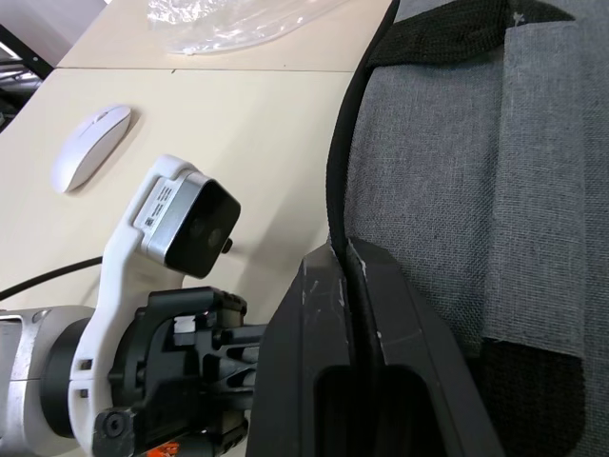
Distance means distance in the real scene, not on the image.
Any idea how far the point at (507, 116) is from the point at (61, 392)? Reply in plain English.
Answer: Straight-line distance, the point at (507, 116) to the point at (61, 392): 172mm.
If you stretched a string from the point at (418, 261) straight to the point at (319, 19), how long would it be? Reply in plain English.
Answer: The real-world distance between the point at (418, 261) and the point at (319, 19) is approximately 309mm.
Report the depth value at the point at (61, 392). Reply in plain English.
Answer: The camera sees the point at (61, 392) at a depth of 133mm.
